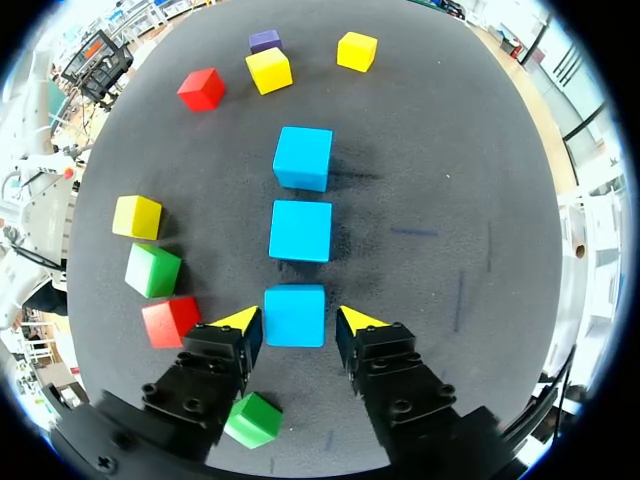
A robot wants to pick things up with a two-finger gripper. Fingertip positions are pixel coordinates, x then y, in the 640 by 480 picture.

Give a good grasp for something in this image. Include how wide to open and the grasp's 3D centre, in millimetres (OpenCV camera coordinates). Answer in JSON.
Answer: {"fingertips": [[261, 235], [347, 238]], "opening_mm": 53, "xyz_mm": [-1, 3, 127]}

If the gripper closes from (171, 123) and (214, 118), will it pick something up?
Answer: No

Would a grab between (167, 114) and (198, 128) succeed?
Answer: No

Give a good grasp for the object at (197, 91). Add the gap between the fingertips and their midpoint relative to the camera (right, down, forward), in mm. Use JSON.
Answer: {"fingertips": [[199, 116], [225, 76]], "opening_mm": 56, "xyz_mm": [-87, -130, 154]}

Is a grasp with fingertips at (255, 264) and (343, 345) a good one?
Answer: No

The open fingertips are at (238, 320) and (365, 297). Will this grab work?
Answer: Yes

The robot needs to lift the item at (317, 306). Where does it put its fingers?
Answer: [[256, 307], [343, 308]]

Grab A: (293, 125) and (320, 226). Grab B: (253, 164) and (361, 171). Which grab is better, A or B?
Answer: B

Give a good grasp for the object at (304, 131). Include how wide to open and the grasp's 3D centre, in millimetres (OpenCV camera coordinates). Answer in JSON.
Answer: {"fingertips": [[267, 162], [346, 171]], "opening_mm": 53, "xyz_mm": [0, -44, 134]}

